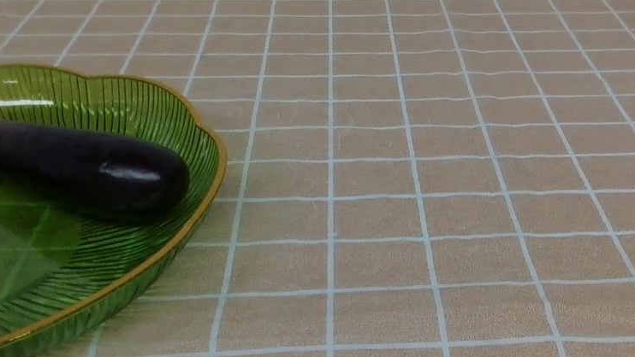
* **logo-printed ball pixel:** Logo-printed ball not visible.
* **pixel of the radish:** Not in the image.
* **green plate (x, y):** x=198, y=160
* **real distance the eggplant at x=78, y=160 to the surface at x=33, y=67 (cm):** 11.0
